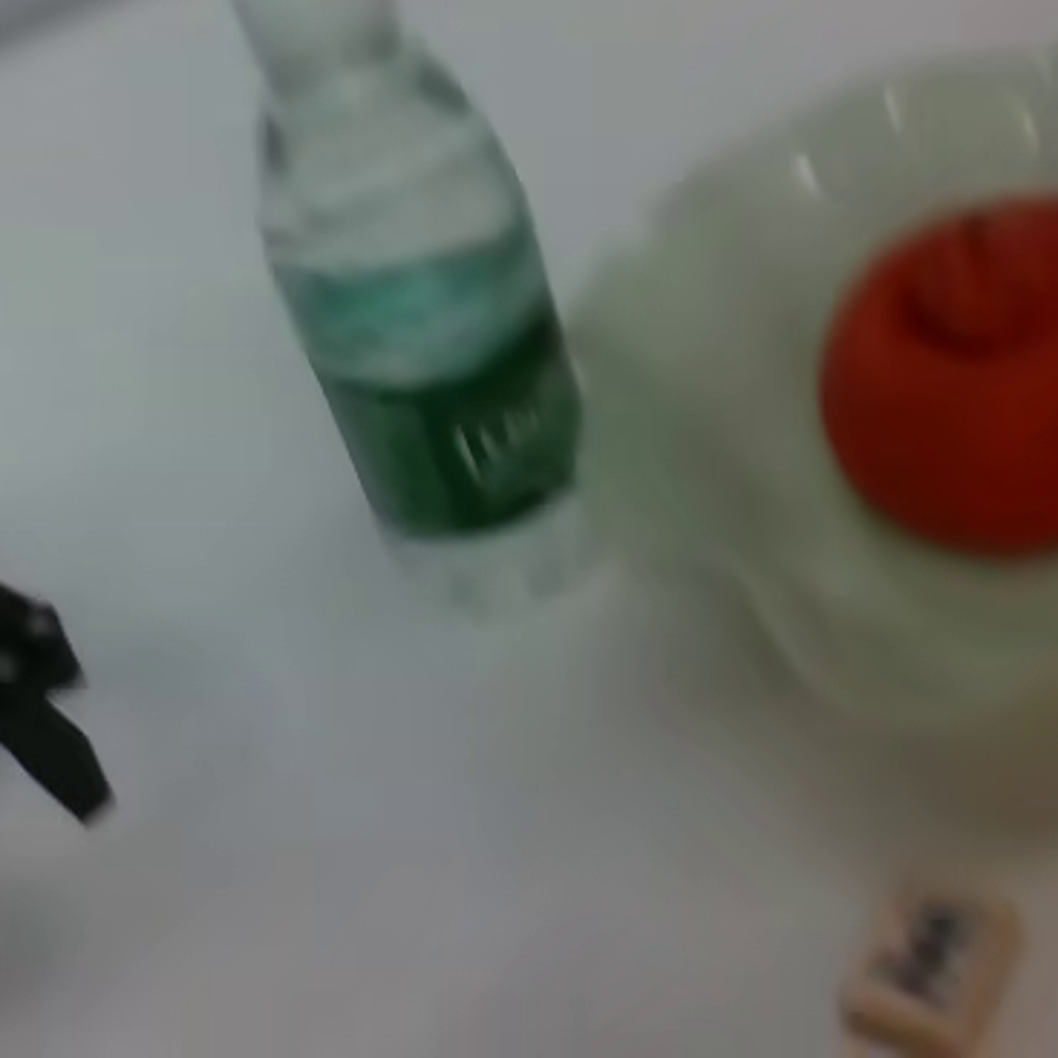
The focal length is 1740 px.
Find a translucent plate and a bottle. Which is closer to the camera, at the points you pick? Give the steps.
Translucent plate: at (701, 321), depth ≈ 43.5 cm
Bottle: at (402, 243), depth ≈ 36.7 cm
Depths: 36.7 < 43.5
Closer: bottle
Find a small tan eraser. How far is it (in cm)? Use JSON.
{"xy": [926, 987], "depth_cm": 31.8}
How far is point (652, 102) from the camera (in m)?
0.587
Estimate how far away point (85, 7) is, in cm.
80.3
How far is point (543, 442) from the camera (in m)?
0.404
